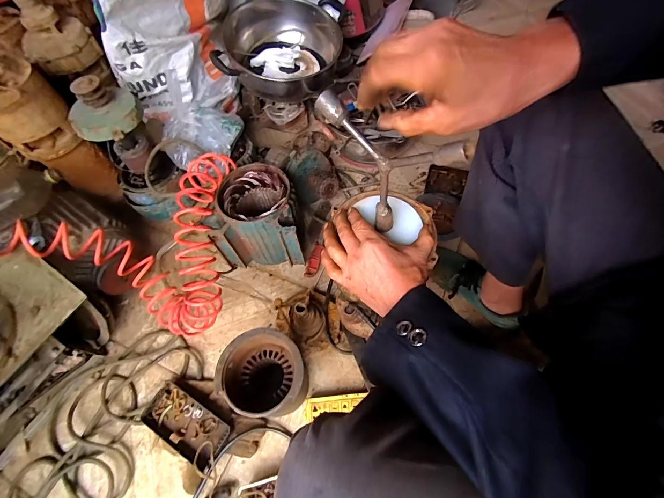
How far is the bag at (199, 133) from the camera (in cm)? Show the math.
Edges: (163, 130), (243, 130)
Actual size parallel to the image plane: about 20.7 cm
Size in pixels = 243 - 163 = 80 px
Focal length: about 310 px
Distance = focal length * actual size / size in pixels = 310 * 20.7 / 80 = 80.2 cm
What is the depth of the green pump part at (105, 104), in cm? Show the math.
Edges: (68, 113), (142, 113)
Actual size parallel to the image plane: about 16.0 cm
Size in pixels = 142 - 68 = 74 px
Distance = focal length * actual size / size in pixels = 310 * 16.0 / 74 = 67.0 cm
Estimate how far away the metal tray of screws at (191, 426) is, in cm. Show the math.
Edges: (154, 397), (219, 451)
Actual size parallel to the image plane: about 17.5 cm
Size in pixels = sqrt((219 - 154)^2 + (451 - 397)^2) = 85 px
Distance = focal length * actual size / size in pixels = 310 * 17.5 / 85 = 63.8 cm
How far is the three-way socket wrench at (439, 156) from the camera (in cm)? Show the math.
Edges: (314, 103), (472, 154)
Actual size parallel to the image plane: about 19.4 cm
Size in pixels = sqrt((472 - 314)^2 + (154 - 103)^2) = 166 px
Distance = focal length * actual size / size in pixels = 310 * 19.4 / 166 = 36.2 cm
